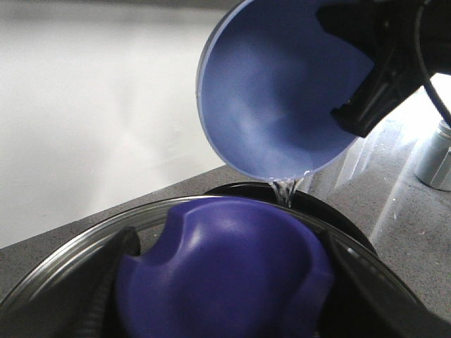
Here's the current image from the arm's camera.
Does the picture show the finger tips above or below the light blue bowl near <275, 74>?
below
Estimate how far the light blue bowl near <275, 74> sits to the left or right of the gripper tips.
right 4.4 cm
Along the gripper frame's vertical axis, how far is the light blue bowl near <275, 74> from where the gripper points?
up 3.4 cm
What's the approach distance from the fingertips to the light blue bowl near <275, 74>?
19.4 cm
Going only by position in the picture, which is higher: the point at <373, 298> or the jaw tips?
the jaw tips
